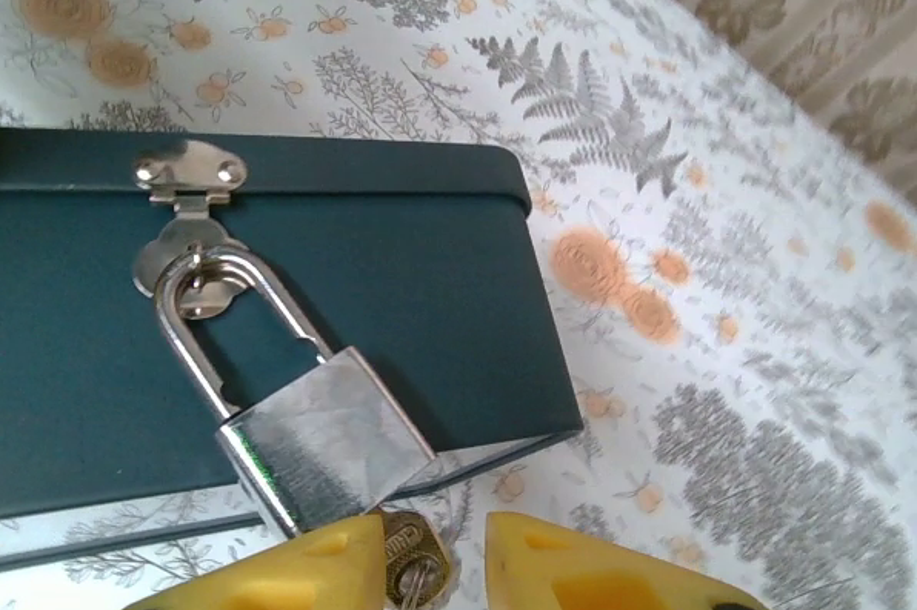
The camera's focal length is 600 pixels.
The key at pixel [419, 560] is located 0.007 m from the end effector's fingertips.
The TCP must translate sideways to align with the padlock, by 0.018 m left.
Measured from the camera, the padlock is 0.102 m away.
